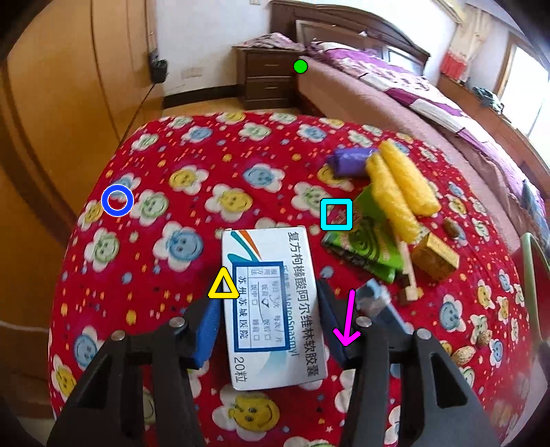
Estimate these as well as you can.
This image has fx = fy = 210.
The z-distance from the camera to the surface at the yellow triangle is 0.11m.
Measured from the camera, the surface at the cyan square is 0.18m away.
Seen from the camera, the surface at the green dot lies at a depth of 1.21m.
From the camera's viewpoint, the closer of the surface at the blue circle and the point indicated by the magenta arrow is the point indicated by the magenta arrow.
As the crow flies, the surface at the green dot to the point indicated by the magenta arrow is 1.67m.
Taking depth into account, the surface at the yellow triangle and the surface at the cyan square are 0.11m apart.
